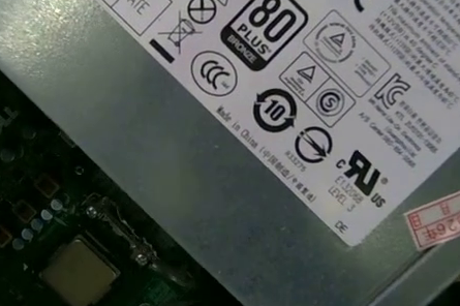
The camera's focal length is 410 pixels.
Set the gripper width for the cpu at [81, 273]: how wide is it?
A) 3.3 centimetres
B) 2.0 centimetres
A

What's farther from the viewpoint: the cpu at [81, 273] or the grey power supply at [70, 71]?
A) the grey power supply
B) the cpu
B

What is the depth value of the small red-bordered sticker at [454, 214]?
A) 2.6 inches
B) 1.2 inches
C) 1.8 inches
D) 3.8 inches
A

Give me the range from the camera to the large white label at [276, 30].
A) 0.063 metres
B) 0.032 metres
A

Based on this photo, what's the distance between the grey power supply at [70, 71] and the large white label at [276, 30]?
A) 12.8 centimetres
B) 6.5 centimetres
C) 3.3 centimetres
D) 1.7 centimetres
C

